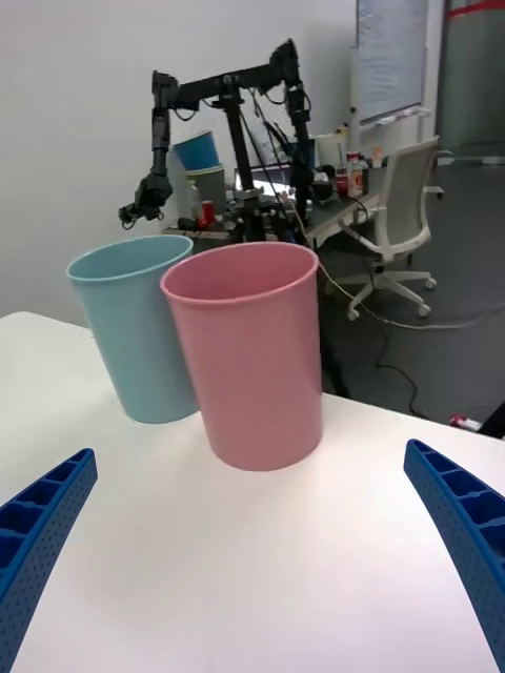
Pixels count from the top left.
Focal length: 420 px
What's the depth of the light blue bin at <123, 300> in this frame? Answer in a sentence.

Along the camera's viewing axis, the light blue bin at <123, 300> is 479mm out.

length the pink bin at <249, 334> please
Answer in a sentence.

The actual length of the pink bin at <249, 334> is close to 264mm.

Could you tell me whether the pink bin at <249, 334> would fit into a gap 280mm wide?

yes

